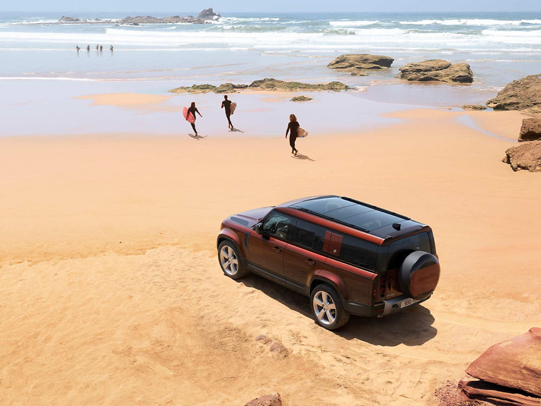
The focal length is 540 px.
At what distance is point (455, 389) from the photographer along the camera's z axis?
19.2 ft

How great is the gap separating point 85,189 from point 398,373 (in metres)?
10.6

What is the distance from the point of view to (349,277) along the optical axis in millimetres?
7055

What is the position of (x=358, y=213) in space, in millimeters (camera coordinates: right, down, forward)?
(1254, 156, 7752)

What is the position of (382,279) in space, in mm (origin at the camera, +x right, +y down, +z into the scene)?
(1407, 962, 6865)

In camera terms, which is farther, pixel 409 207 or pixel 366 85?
pixel 366 85

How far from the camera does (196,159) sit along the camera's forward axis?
1750cm

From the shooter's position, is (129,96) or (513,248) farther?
(129,96)

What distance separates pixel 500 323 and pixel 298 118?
17.6 meters

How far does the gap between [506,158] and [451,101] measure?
1399 centimetres

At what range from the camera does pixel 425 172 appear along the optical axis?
1579 cm

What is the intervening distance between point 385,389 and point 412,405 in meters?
0.44

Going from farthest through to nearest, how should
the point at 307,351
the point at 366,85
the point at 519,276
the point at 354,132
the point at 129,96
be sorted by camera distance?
the point at 366,85 → the point at 129,96 → the point at 354,132 → the point at 519,276 → the point at 307,351

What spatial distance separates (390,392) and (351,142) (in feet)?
46.8

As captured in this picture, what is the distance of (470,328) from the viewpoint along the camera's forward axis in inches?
297

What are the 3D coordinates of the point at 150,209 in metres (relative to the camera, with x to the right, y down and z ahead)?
(-2.90, 0.16, 13.04)

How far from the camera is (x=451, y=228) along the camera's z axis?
11.6 m

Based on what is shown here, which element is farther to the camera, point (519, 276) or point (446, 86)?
point (446, 86)

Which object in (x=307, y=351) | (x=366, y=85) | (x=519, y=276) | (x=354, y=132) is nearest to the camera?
(x=307, y=351)

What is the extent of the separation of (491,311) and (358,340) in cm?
217

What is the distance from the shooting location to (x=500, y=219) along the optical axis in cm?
1195

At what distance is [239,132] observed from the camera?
70.4ft

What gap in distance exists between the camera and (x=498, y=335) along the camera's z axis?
23.8 feet
